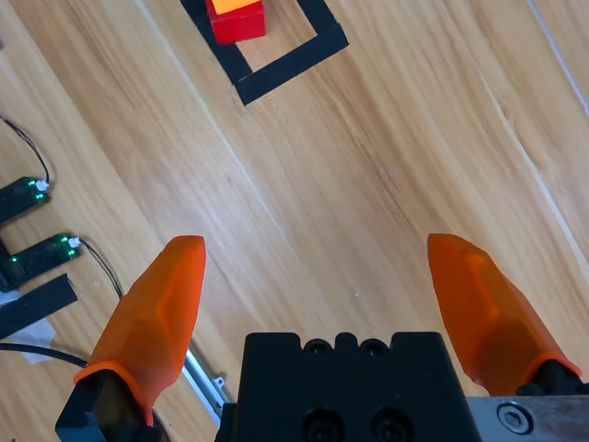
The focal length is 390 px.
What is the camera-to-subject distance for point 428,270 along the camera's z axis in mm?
336

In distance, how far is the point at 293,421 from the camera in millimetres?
65

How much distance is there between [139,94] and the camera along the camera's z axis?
32.2 centimetres

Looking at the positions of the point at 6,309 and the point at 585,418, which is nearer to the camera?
the point at 585,418

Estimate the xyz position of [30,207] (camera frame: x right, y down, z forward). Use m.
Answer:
(-0.211, -0.011, 0.311)

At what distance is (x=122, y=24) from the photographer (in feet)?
1.046

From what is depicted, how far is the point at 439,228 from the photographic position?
1.098 ft

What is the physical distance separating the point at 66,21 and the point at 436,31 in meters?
0.306

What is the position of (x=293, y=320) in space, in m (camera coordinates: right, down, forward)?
(-0.001, 0.086, 0.334)

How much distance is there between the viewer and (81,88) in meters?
0.320

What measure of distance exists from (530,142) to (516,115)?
0.089 feet

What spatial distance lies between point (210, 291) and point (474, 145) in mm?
260

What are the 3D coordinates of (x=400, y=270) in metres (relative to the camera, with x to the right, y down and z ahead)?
(0.093, 0.043, 0.335)

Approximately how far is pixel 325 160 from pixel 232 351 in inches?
7.17

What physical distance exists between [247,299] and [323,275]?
6.8 centimetres

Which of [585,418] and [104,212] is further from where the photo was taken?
[104,212]

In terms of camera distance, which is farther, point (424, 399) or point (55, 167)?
point (55, 167)

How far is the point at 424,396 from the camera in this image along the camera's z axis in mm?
69

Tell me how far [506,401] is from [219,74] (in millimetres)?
312

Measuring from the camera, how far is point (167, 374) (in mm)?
103

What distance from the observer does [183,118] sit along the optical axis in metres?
0.324
